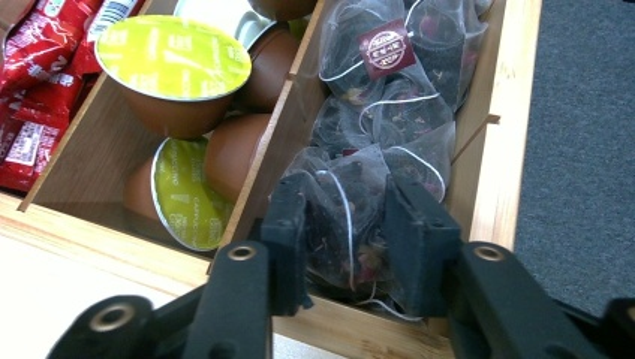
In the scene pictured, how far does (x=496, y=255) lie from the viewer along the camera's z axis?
0.065 m

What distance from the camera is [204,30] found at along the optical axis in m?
0.134

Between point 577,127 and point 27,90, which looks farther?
point 577,127

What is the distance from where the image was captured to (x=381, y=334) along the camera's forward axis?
0.280 ft

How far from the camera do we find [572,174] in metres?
0.784

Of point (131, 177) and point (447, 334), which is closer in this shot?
point (447, 334)

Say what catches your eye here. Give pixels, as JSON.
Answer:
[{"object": "mesh tea bag", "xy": [352, 217]}]

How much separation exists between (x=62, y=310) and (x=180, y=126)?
0.420 feet

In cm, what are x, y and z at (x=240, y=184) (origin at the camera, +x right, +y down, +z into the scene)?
(-3.1, 0.2, 13.1)

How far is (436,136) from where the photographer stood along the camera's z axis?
13.5 cm

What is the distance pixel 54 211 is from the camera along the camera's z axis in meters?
0.106

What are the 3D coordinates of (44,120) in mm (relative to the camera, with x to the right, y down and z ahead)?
(-123, -26, 145)

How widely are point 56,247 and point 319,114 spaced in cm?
11.4

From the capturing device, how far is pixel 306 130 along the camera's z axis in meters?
0.146

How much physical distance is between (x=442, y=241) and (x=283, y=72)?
106 mm

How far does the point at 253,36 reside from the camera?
15.8 cm

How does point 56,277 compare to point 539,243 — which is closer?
point 56,277

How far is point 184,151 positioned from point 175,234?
1.40 inches
